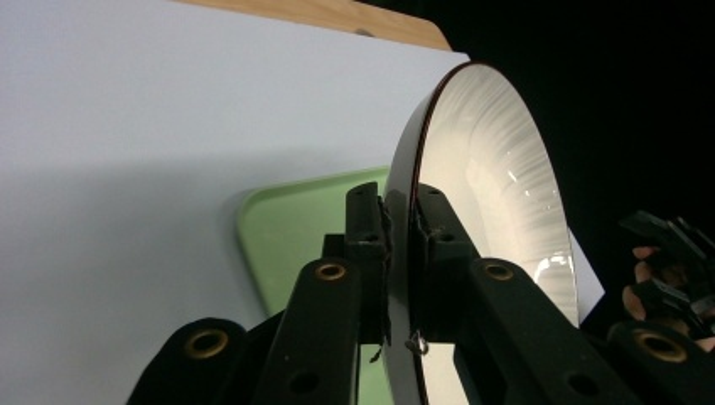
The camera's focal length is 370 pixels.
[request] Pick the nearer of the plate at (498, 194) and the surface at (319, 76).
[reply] the plate at (498, 194)
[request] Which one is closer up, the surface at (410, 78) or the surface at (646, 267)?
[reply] the surface at (646, 267)
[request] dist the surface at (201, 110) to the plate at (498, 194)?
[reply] approx. 25.2 cm
